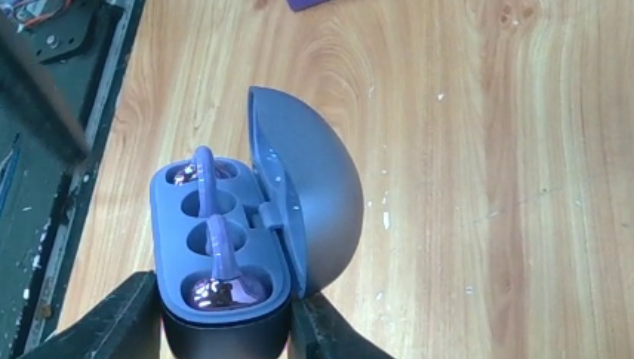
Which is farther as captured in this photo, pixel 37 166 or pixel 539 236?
pixel 37 166

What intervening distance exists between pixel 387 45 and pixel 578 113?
113 millimetres

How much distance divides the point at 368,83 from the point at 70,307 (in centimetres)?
22.5

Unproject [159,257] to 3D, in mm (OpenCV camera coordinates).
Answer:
(-34, 17, 133)

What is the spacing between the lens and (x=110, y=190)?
0.41 meters

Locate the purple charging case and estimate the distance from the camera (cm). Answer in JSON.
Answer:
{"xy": [228, 350], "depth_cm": 12.1}

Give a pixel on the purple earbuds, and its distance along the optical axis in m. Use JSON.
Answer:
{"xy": [218, 235], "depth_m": 0.130}

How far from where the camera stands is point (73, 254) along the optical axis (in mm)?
409

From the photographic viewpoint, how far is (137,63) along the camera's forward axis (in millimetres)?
468

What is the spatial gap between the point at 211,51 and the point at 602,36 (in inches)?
9.38

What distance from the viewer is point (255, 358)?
125 millimetres

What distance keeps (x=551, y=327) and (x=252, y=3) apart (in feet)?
0.94

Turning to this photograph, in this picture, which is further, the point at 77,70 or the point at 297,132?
the point at 77,70

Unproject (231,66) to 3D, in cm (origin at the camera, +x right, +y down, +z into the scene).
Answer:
(-5.6, -7.3, 41.6)

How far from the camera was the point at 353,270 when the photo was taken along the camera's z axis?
1.001ft

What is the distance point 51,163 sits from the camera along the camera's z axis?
460 mm

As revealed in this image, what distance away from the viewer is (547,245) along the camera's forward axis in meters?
0.27

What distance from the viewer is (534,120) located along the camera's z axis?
30.1 cm

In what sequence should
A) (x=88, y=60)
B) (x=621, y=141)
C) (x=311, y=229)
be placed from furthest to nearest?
(x=88, y=60) > (x=621, y=141) > (x=311, y=229)
